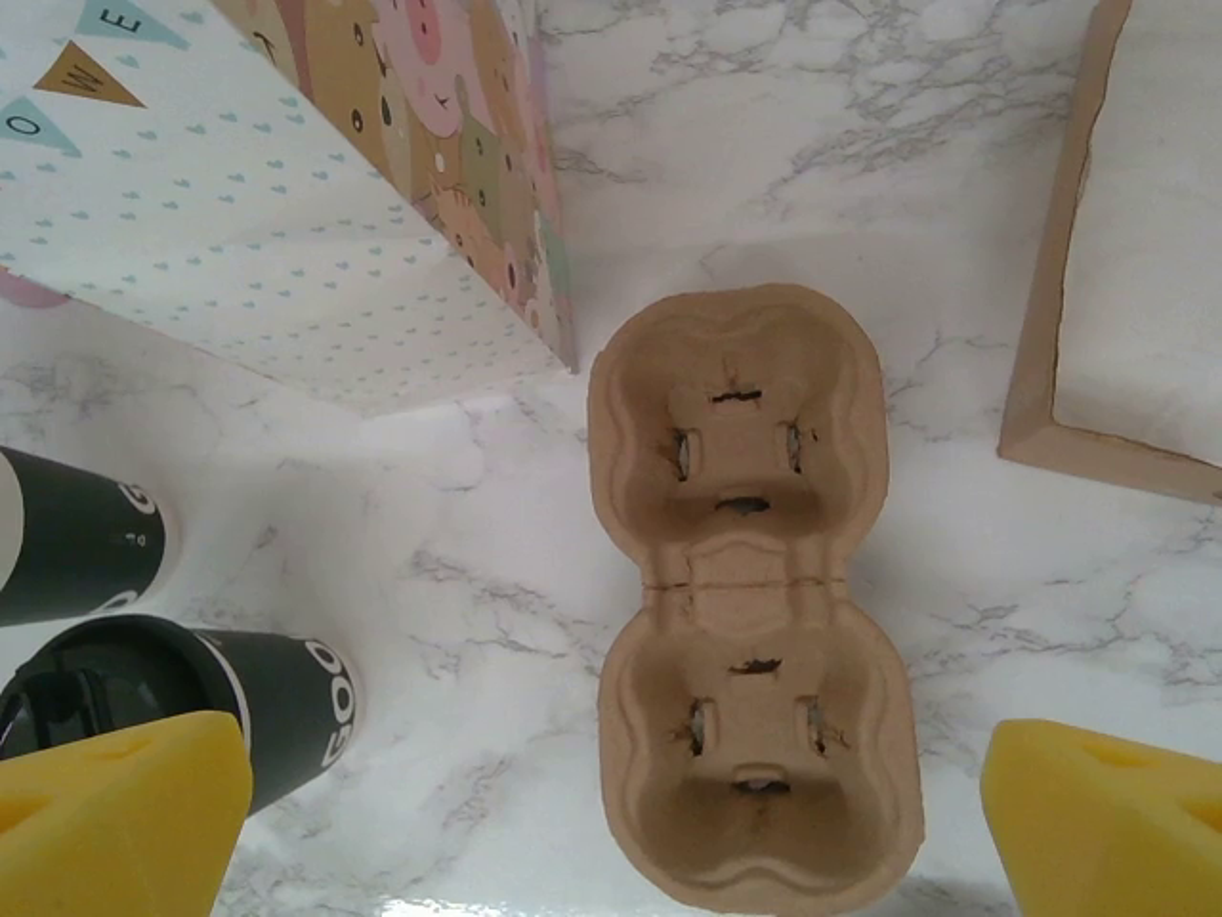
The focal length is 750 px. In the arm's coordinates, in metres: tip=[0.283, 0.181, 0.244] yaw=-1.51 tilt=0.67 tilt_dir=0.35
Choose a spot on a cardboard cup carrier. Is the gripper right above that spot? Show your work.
Cardboard cup carrier: at (751, 612)
Going straight down, the gripper lands at: (735, 665)
Offset right in the picture ≈ 0.009 m
Offset up in the picture ≈ 0.019 m
Picture right, in the arm's axes = (cos(yaw), sin(yaw)) = (cos(-1.51), sin(-1.51)) = (0.061, -0.998)
Picture up, in the arm's axes = (-sin(yaw), cos(yaw)) = (0.998, 0.061)
Move = offset right * picture right + offset up * picture up = 0.009 * (0.061, -0.998) + 0.019 * (0.998, 0.061) = (0.020, -0.008) m
New position = tip + move = (0.283, 0.181) + (0.020, -0.008) = (0.303, 0.173) m
Distance to move = sqrt(0.020^2 + (-0.008)^2) = 0.022 m
Lined up (within 0.02 m)? 0.022 >= 0.02, so no
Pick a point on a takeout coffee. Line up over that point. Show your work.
Takeout coffee: at (258, 703)
Going straight down, the gripper lands at: (735, 665)
Offset right in the picture ≈ -0.162 m
Offset up in the picture ≈ -0.012 m
Picture right, in the arm's axes = (cos(yaw), sin(yaw)) = (cos(-1.51), sin(-1.51)) = (0.061, -0.998)
Picture up, in the arm's axes = (-sin(yaw), cos(yaw)) = (0.998, 0.061)
Move = offset right * picture right + offset up * picture up = -0.162 * (0.061, -0.998) + (-0.012) * (0.998, 0.061) = (-0.022, 0.161) m
New position = tip + move = (0.283, 0.181) + (-0.022, 0.161) = (0.261, 0.342) m
Distance to move = sqrt((-0.022)^2 + 0.161^2) = 0.162 m
Lined up to begin with (within 0.02 m)? 0.162 >= 0.02, so no
